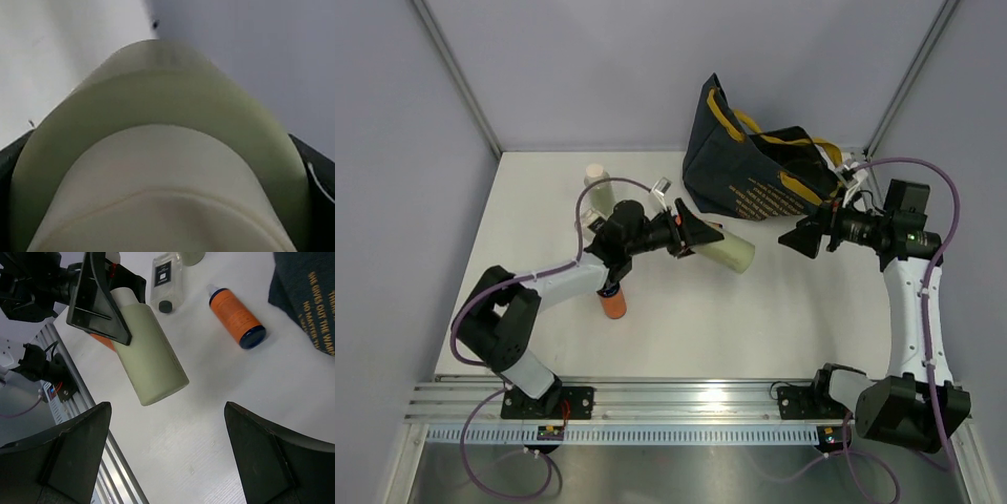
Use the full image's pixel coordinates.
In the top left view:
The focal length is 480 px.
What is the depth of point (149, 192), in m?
0.07
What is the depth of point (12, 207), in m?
0.11
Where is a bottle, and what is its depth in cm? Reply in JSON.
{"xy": [165, 152], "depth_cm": 8.6}
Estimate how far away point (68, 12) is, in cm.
46.2
